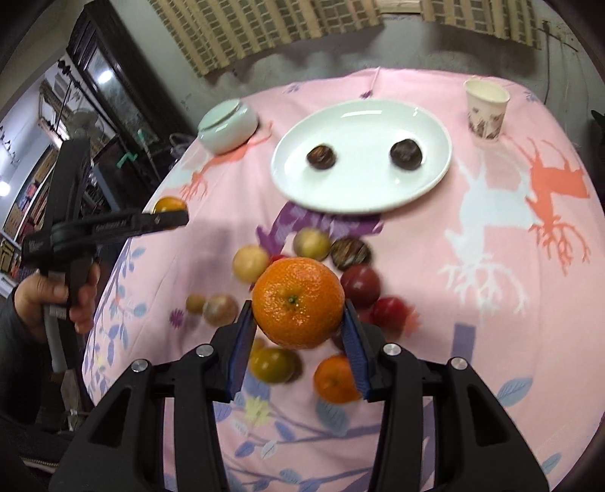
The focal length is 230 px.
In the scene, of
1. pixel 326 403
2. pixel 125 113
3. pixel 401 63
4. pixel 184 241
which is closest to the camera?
pixel 326 403

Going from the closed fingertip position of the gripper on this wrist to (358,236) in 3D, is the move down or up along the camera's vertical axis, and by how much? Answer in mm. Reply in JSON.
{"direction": "up", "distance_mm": 49}

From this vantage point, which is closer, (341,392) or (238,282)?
(341,392)

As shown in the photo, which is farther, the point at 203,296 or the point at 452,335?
the point at 203,296

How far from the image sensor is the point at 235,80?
0.949 metres

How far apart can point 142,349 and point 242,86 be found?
1.227 meters

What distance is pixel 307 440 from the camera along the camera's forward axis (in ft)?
0.532

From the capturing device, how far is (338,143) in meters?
0.337

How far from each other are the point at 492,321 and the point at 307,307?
186mm

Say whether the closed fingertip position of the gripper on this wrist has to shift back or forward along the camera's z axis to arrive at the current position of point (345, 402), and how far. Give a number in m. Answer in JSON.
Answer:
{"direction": "forward", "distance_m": 0.026}

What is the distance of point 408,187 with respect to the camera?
250 millimetres

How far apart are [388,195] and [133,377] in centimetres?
27.9

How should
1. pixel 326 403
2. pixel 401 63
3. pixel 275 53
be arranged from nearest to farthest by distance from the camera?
1. pixel 326 403
2. pixel 401 63
3. pixel 275 53

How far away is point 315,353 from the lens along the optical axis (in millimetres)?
206

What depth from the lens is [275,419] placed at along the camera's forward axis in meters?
0.182

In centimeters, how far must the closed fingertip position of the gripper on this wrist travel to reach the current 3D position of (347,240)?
12.1

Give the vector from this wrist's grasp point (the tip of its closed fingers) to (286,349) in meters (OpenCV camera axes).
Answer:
(-0.014, 0.058, 0.072)

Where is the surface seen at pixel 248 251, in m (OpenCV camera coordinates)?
(-0.059, 0.004, 0.260)

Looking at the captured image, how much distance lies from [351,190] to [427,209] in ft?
0.324

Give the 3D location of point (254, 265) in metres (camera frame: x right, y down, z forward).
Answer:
(-0.050, 0.020, 0.252)

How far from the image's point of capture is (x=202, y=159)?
0.492 meters

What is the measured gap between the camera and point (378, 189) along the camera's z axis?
0.267 metres

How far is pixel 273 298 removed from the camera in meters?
0.106

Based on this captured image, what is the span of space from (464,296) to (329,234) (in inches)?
6.44

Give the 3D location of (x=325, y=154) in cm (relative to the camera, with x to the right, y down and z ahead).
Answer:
(3.5, -12.8, 30.1)

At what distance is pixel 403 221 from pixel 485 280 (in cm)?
11.3
